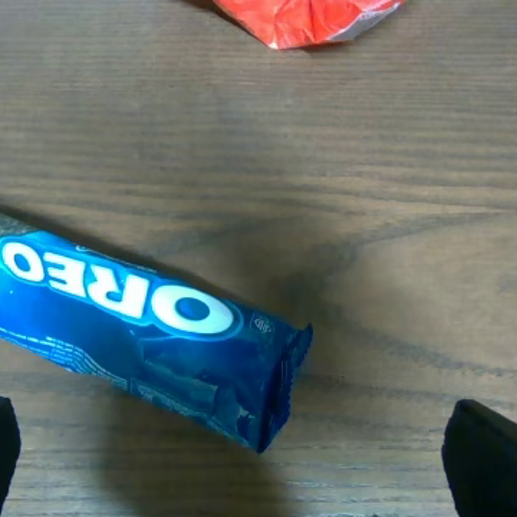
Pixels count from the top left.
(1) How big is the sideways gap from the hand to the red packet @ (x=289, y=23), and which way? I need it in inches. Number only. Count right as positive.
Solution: 1.3
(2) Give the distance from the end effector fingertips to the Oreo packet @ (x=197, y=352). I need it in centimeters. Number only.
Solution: 6.3
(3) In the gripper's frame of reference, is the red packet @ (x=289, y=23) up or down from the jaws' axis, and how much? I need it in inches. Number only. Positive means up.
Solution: 3.0
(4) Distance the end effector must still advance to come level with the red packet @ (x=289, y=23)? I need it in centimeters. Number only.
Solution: 19.7
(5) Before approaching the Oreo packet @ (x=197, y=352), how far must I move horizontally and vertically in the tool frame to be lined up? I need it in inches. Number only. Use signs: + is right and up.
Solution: -0.4, -1.0
